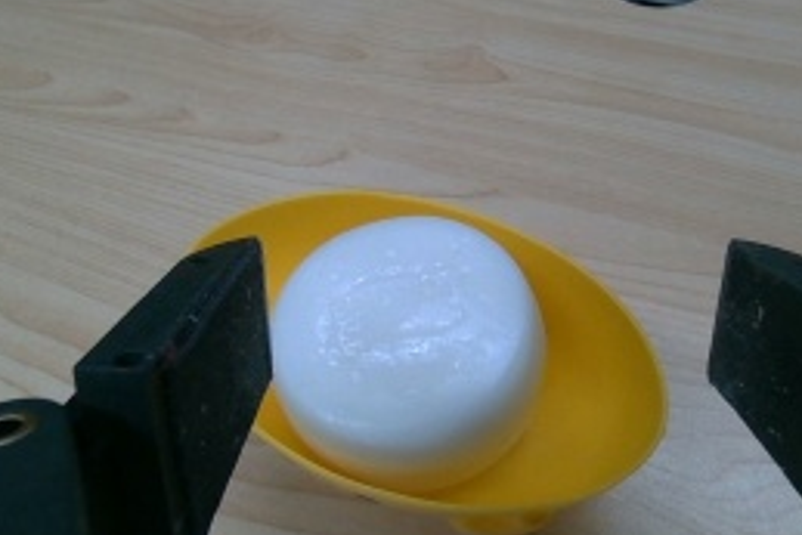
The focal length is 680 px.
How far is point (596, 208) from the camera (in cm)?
24.7
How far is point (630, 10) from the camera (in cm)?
30.9
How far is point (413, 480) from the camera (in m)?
0.14
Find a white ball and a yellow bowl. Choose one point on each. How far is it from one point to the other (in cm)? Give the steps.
White ball: at (407, 320), depth ≈ 15.5 cm
Yellow bowl: at (592, 434), depth ≈ 15.6 cm
Gap in the image plane ≈ 5.1 cm
Depth gap = 15.6 - 15.5 = 0.1 cm
Total distance = √(gap in the image plane² + depth gap²) = √(5.1² + 0.1²) = 5.1 cm
